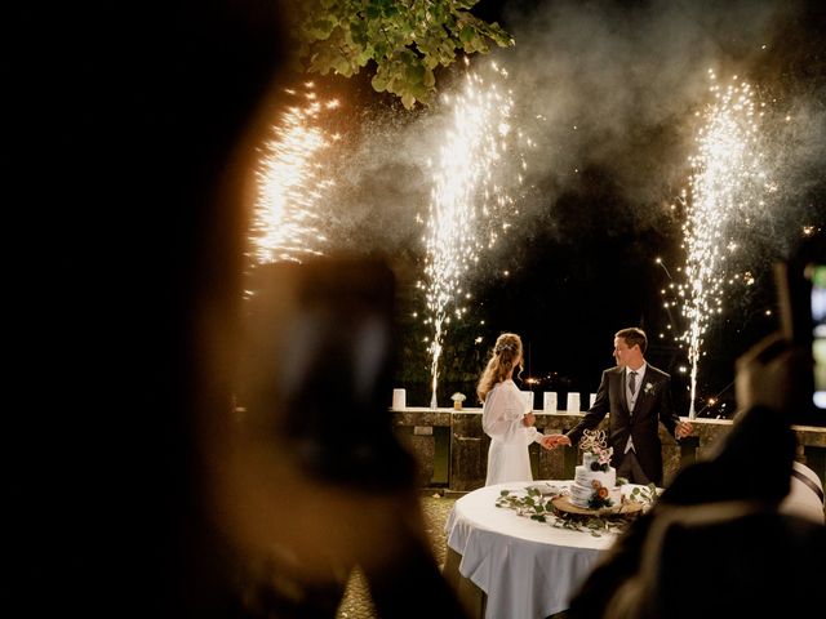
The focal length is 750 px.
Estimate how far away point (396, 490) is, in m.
1.631
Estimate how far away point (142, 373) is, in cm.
147.0
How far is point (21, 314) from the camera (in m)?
1.439
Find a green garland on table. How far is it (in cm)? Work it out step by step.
Pixel: (569, 520)
Opposite edges: (496, 506), (649, 507)
Size in pixels = √((649 - 496)² + (507 - 506)²) = 153 px
Real size ≈ 79.2 cm
Distance = focal length × real size / size in pixels = 750 × 79.2 / 153 = 388.2 cm
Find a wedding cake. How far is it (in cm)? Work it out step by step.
Pixel: (595, 475)
Opposite edges: (594, 431), (595, 508)
Size in pixels = √((595 - 594)² + (508 - 431)²) = 77 px
Real size ≈ 40.8 cm
Distance = focal length × real size / size in pixels = 750 × 40.8 / 77 = 397.4 cm
